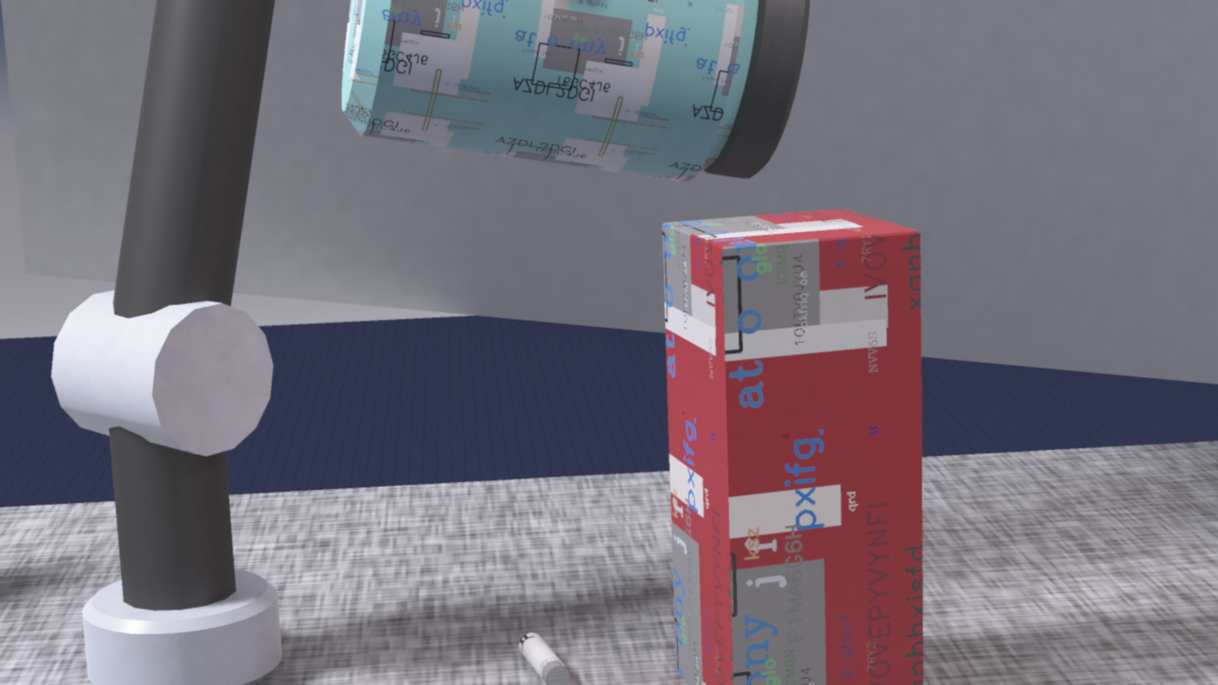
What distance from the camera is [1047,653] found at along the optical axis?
34.52 inches

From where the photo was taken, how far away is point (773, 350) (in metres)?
0.780

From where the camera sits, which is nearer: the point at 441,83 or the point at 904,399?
the point at 441,83

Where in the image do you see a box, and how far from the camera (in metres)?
(795, 448), 0.790 metres

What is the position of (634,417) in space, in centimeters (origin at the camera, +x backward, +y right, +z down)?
(-430.9, 5.2, 15.3)

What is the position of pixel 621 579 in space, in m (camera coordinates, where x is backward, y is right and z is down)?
(-0.995, 0.006, 0.111)

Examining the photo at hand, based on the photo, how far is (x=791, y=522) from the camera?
795 millimetres

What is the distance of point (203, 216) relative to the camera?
846 millimetres

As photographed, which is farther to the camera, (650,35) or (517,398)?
(517,398)

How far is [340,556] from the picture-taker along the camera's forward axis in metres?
1.047

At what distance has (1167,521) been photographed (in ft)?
3.468

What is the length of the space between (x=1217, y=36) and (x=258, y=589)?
374.1cm

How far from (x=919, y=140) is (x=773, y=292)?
399.7 cm

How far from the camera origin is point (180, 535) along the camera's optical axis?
2.810ft

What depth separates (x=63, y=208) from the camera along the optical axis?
20.687 ft

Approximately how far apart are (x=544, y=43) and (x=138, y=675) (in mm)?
394

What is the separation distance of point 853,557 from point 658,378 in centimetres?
386.2

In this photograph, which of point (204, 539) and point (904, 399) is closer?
point (904, 399)
